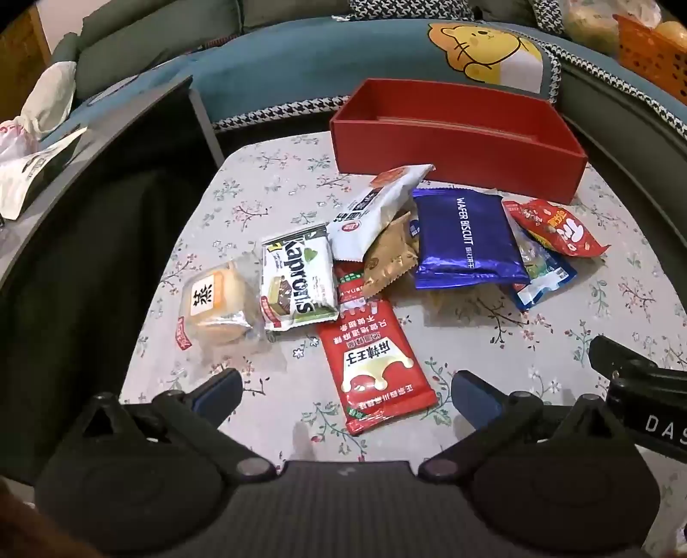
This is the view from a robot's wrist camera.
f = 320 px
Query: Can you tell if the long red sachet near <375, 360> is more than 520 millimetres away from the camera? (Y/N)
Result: N
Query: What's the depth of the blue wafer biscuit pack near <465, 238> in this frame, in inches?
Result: It's about 8.4 inches away.
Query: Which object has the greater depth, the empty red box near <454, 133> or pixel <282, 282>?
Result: The empty red box near <454, 133>, by depth.
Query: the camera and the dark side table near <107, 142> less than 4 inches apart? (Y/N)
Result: N
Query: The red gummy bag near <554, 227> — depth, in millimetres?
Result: 232 millimetres or so.
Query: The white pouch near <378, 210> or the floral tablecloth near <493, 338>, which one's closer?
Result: The floral tablecloth, by the look of it.
